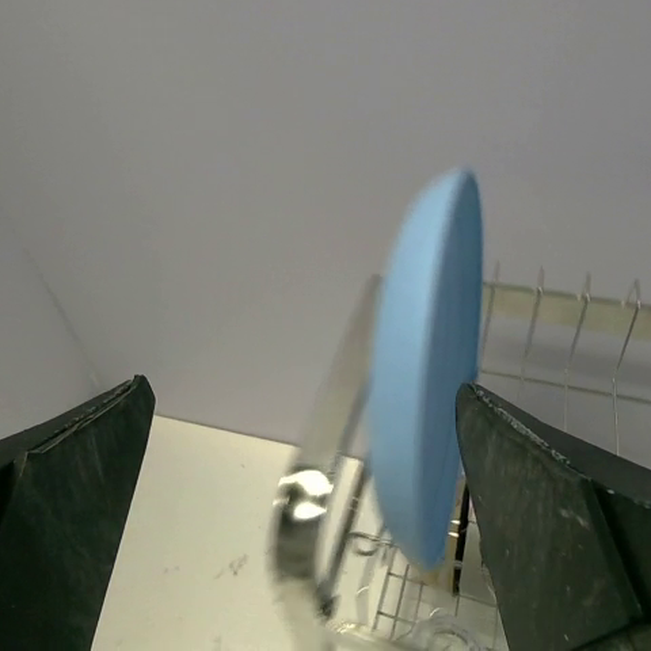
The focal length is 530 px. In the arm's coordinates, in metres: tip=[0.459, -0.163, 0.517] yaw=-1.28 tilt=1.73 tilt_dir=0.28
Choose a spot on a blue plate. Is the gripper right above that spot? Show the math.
Blue plate: pixel (426, 331)
Spot straight below the gripper: (316, 573)
Offset right in the image ≈ 0.041 m
Offset up in the image ≈ 0.041 m
Image right, in the arm's axes = (cos(yaw), sin(yaw)) = (cos(-1.28), sin(-1.28)) = (0.287, -0.958)
Image up, in the arm's axes = (-sin(yaw), cos(yaw)) = (0.958, 0.287)
Move = offset right * image right + offset up * image up = 0.041 * (0.287, -0.958) + 0.041 * (0.958, 0.287) = (0.051, -0.028) m
New position = tip + move = (0.459, -0.163) + (0.051, -0.028) = (0.510, -0.191) m
Length of the move = sqrt(0.051^2 + (-0.028)^2) = 0.058 m
Lined up (within 0.02 m)? 0.058 >= 0.02, so no
